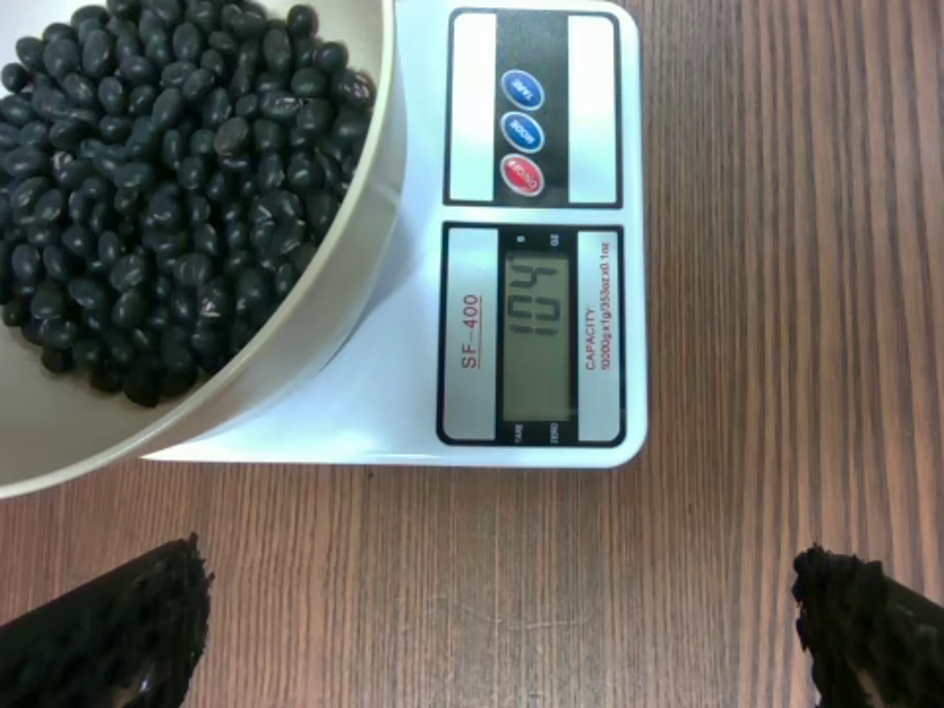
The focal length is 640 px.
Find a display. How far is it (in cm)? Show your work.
Location: (537, 272)
Edges: (535, 252), (537, 421)
Size in pixels = sqrt((537 - 535)^2 + (421 - 252)^2) = 169 px
Actual size ≈ 5.2 cm
Depth = focal length * actual size / size in pixels = 640 * 5.2 / 169 = 19.7 cm
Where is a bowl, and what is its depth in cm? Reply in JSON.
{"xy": [2, 429], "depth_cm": 15.7}
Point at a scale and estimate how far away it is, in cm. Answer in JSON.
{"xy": [484, 374], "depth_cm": 19.1}
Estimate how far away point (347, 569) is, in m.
0.206
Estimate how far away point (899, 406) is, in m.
0.200
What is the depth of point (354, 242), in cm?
12.1
